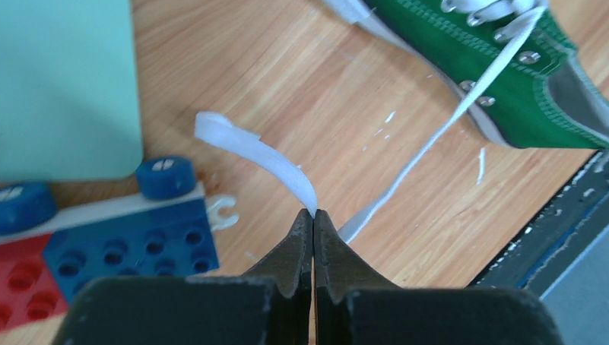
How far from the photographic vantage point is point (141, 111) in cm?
16.7

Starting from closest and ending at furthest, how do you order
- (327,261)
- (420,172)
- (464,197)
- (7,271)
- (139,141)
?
(327,261) → (7,271) → (139,141) → (420,172) → (464,197)

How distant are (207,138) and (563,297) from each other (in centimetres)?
49.1

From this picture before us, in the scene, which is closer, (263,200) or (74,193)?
(74,193)

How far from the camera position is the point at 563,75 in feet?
0.60

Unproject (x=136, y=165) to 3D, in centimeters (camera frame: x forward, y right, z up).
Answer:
(17.2, -8.7, 0.4)

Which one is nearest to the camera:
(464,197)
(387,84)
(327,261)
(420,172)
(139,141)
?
(327,261)

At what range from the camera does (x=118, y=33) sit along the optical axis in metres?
0.15

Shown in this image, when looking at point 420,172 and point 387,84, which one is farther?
point 420,172

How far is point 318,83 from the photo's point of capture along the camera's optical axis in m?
0.19

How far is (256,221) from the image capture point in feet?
0.70

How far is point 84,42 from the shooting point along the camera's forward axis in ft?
0.48

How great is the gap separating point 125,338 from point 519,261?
1.343ft

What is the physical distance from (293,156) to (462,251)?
0.662 feet

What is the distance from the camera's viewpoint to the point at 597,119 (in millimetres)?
193

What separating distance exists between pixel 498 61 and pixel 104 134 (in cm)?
20.1

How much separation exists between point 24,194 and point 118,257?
5.2cm

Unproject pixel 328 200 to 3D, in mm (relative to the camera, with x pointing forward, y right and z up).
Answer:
(227, 16, -20)

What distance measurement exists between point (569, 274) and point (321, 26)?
0.44m

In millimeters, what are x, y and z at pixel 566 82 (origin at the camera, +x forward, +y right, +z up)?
(185, 153, 53)

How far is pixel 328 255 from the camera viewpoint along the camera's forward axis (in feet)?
0.30

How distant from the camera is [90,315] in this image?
0.03 metres

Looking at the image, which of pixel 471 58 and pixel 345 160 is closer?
pixel 471 58
